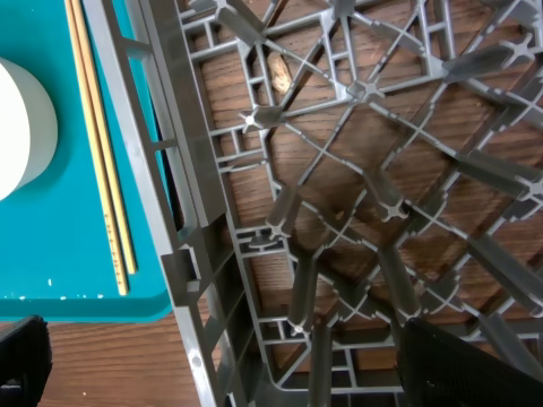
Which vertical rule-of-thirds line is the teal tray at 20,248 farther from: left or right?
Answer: right
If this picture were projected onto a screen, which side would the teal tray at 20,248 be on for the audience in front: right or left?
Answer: left
